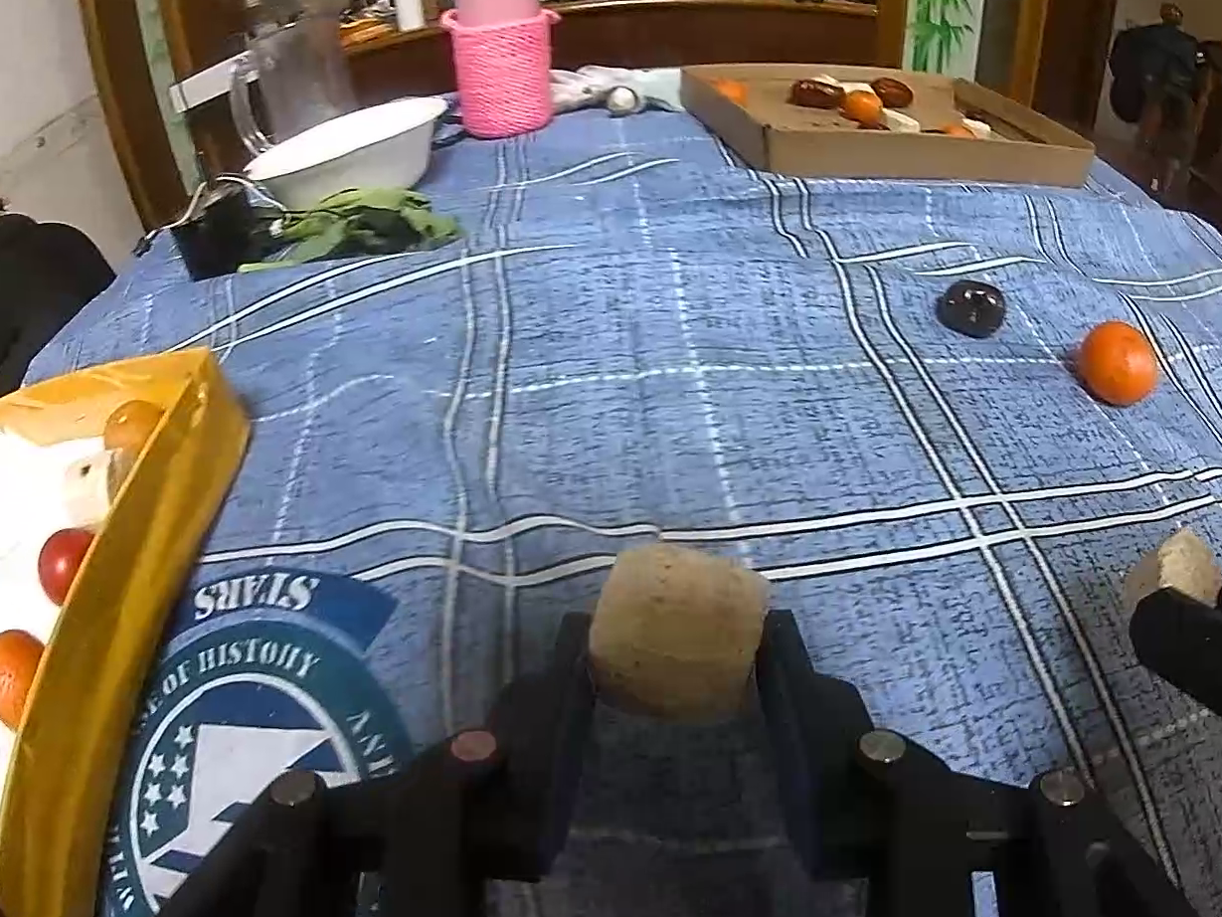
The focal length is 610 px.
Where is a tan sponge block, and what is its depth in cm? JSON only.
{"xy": [678, 626], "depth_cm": 10.2}
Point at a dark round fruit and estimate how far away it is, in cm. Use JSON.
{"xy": [972, 304], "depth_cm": 22.2}
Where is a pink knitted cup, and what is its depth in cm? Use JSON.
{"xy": [497, 71], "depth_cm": 38.3}
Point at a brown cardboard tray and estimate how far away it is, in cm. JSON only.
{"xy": [889, 147], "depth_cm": 33.2}
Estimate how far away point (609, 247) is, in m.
0.270
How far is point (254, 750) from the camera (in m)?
0.119
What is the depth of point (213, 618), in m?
0.146
